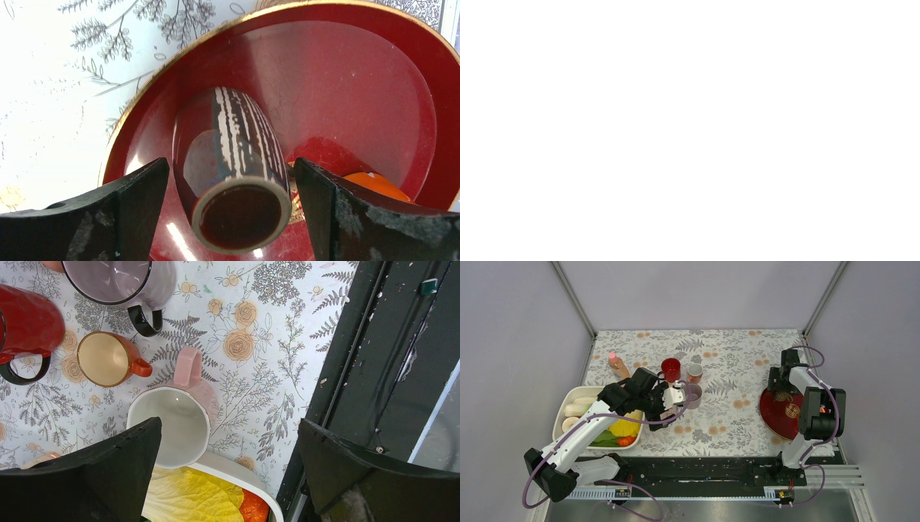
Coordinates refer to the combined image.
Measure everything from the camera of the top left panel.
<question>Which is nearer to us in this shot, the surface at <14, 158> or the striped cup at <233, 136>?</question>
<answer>striped cup at <233, 136></answer>
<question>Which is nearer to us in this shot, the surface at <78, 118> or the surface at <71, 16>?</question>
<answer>surface at <71, 16></answer>
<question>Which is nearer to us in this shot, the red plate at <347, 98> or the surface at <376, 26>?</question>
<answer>surface at <376, 26></answer>
